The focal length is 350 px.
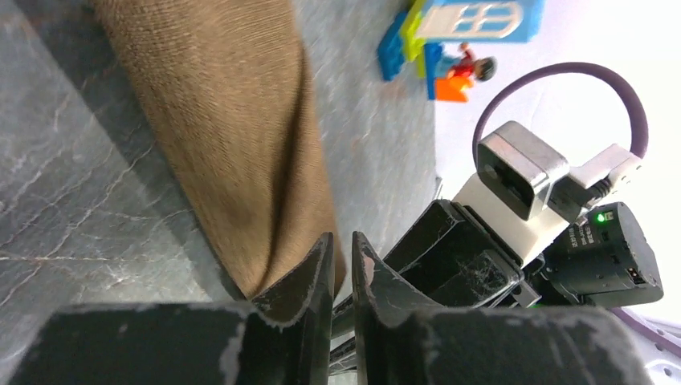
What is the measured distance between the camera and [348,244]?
30.6 cm

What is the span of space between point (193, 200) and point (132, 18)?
68 mm

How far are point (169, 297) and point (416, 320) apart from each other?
141mm

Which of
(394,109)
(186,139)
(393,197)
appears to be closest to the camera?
(186,139)

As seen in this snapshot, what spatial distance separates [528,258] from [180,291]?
7.30 inches

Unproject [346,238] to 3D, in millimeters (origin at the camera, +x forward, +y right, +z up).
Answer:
(299, 0, -39)

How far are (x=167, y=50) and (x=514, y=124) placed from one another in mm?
165

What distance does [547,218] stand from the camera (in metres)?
0.19

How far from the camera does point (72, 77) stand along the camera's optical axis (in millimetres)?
101

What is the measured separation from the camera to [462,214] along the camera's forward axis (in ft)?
0.69

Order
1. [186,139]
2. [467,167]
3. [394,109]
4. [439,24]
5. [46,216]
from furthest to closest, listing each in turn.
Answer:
[467,167] → [394,109] → [439,24] → [186,139] → [46,216]

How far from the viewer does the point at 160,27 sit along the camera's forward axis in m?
0.11

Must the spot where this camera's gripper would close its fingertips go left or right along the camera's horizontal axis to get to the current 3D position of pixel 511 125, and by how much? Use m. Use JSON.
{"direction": "right", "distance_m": 0.091}

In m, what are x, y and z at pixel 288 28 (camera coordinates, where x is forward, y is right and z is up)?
(0.174, -0.029, 0.083)

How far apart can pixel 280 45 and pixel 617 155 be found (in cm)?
17.7

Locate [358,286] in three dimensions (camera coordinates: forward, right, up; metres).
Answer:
(0.091, 0.003, -0.024)

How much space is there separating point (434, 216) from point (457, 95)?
0.25 metres

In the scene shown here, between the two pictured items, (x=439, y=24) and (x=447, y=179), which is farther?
(x=447, y=179)

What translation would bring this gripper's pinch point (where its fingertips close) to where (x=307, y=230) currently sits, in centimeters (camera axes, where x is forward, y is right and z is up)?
(6.2, -2.1, -0.4)

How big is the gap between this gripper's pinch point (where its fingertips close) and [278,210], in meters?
0.06

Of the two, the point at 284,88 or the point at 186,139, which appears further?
the point at 284,88

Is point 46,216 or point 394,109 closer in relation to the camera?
point 46,216

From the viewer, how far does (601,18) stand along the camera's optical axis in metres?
0.38

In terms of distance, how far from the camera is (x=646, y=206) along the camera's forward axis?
49.8 centimetres

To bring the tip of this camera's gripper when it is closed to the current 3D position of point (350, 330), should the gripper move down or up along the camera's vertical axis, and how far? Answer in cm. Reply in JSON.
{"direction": "down", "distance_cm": 6.4}

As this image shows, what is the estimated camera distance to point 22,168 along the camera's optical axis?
9.4 cm

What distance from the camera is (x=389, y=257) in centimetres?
21.9
